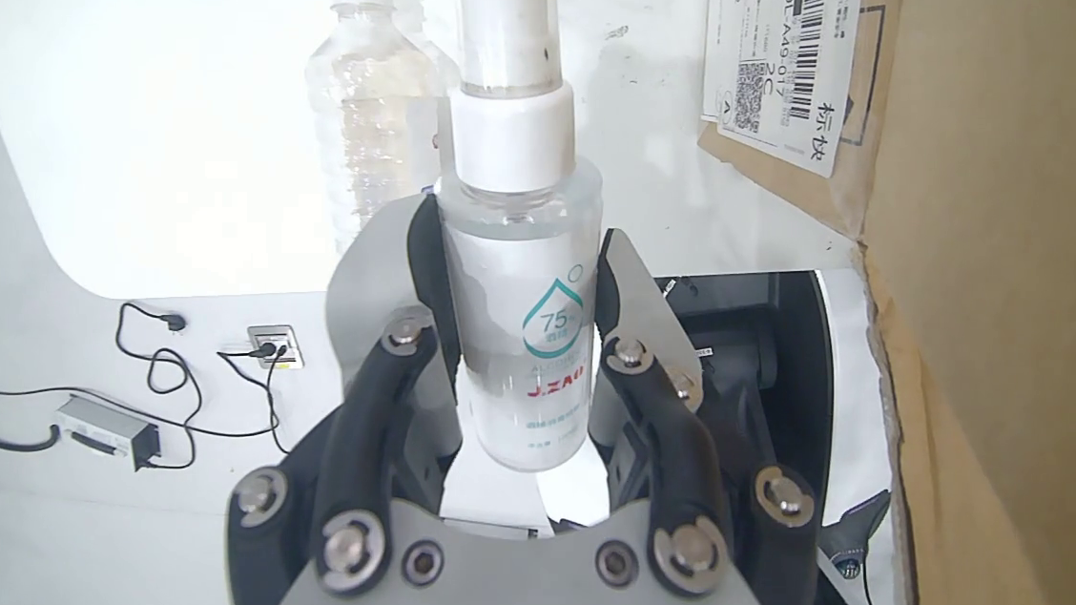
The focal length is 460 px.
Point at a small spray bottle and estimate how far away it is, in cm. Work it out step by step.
Position in the image: (519, 197)
Opposite edges: (439, 198), (600, 198)
Size in pixels = 600 − 439 = 161 px
True size ≈ 3.8 cm
Distance = focal length × true size ÷ size in pixels = 460 × 3.8 ÷ 161 = 10.9 cm
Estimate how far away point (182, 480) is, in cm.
122.1
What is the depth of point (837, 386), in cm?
63.6
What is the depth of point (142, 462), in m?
1.194
